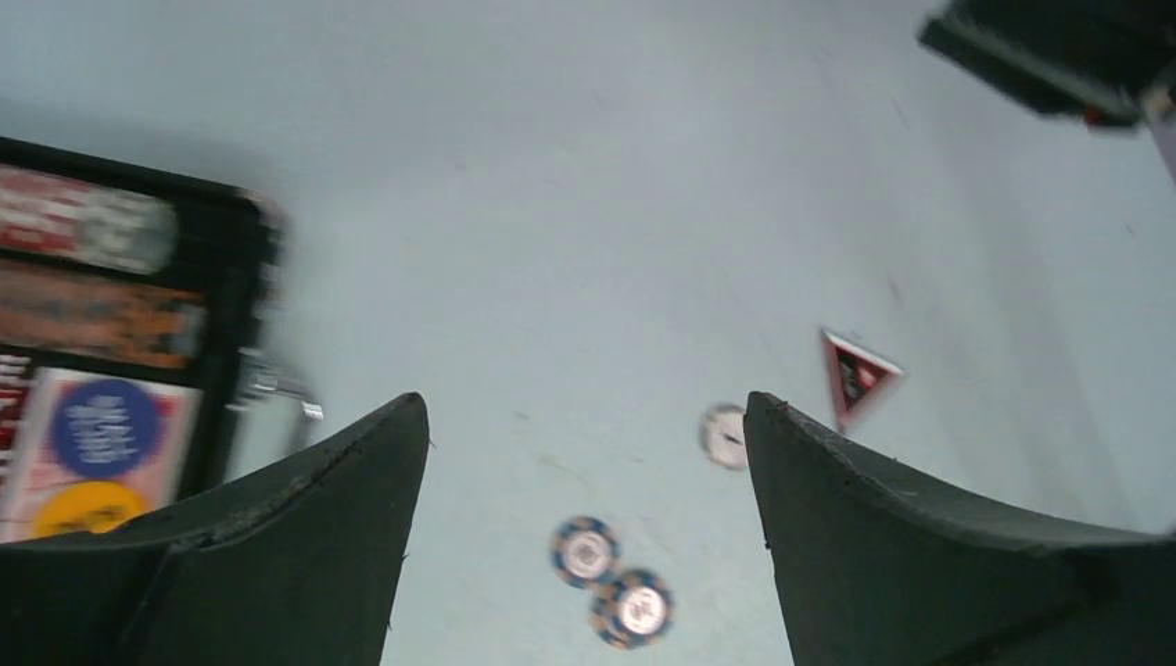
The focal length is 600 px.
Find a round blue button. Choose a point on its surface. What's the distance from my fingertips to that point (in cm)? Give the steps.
Where the fingertips would meet: pixel (585, 406), depth ≈ 14.9 cm
Round blue button: pixel (104, 433), depth ≈ 28.0 cm
Forward = object depth - fingertip depth = 28.0 - 14.9 = 13.1 cm
Right of the fingertips ≈ -22.9 cm
Down from the fingertips ≈ 2.9 cm
Distance = √(forward² + right² + down²) = √(13.1² + (-22.9)² + 2.9²) = 26.5 cm
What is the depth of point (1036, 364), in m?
0.460
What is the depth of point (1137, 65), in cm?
22.1
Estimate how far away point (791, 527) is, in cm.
11.5
